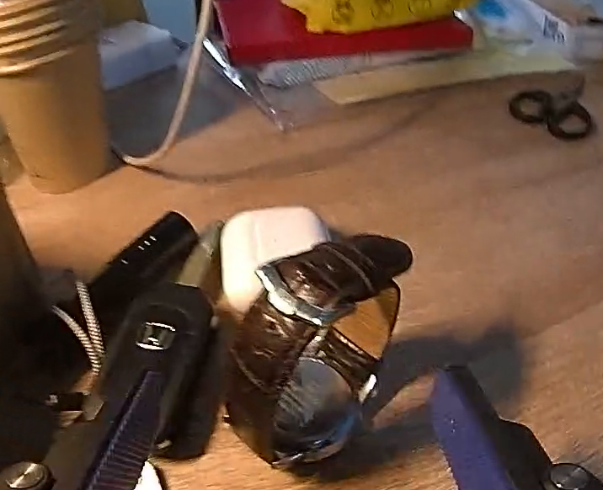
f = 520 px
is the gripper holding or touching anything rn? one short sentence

The gripper doesn't seem to be holding anything; its jaws are open on either side of the watch.

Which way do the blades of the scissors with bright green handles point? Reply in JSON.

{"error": "the scissors' handles are black, not bright green", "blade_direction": "away from the camera, toward the back of the table"}

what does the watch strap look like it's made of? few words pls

Brown leather, or something leather-like

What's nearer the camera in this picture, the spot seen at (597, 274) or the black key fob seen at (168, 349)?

The black key fob.

